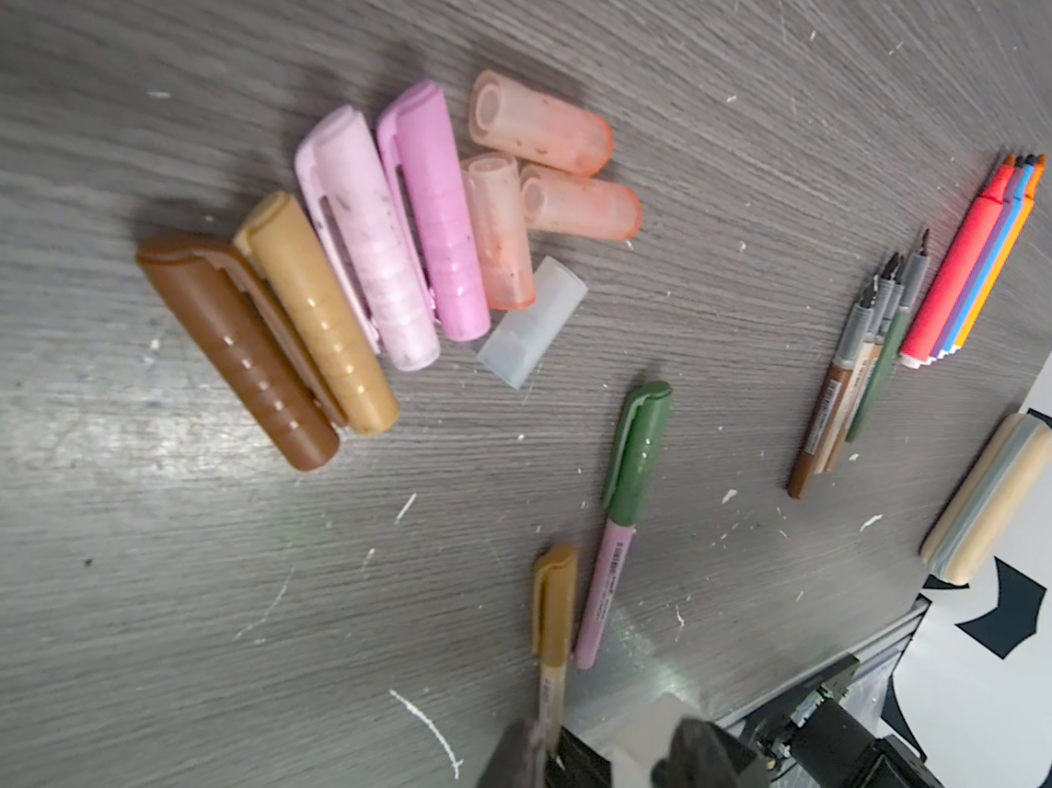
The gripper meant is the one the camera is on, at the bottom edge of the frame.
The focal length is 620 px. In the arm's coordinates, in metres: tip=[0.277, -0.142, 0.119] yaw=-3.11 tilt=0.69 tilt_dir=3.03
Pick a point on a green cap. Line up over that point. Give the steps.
Green cap: at (638, 445)
Where the gripper would land: (348, 448)
Gap right in the picture ≈ 0.103 m
Gap up in the picture ≈ -0.044 m
Picture right, in the arm's axes = (cos(yaw), sin(yaw)) = (cos(-3.11), sin(-3.11)) = (-1.000, -0.032)
Picture up, in the arm's axes = (-sin(yaw), cos(yaw)) = (0.032, -1.000)
Move = gap right × picture right + gap up × picture up = 0.103 × (-1.000, -0.032) + (-0.044) × (0.032, -1.000) = (-0.104, 0.041) m
Goal = tip + move = (0.277, -0.142) + (-0.104, 0.041) = (0.173, -0.101) m
Distance to move = √((-0.104)² + 0.041²) = 0.112 m
Lined up to begin with (within 0.02 m)? 0.112 ≥ 0.02, so no
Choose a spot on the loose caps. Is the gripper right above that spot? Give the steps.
Loose caps: at (385, 245)
Where the gripper would land: (348, 448)
Gap right in the picture ≈ 0.017 m
Gap up in the picture ≈ 0.048 m
Picture right, in the arm's axes = (cos(yaw), sin(yaw)) = (cos(-3.11), sin(-3.11)) = (-1.000, -0.032)
Picture up, in the arm's axes = (-sin(yaw), cos(yaw)) = (0.032, -1.000)
Move = gap right × picture right + gap up × picture up = 0.017 × (-1.000, -0.032) + 0.048 × (0.032, -1.000) = (-0.015, -0.049) m
Goal = tip + move = (0.277, -0.142) + (-0.015, -0.049) = (0.262, -0.191) m
Distance to move = √((-0.015)² + (-0.049)²) = 0.051 m
Lined up (within 0.02 m)? 0.051 ≥ 0.02, so no
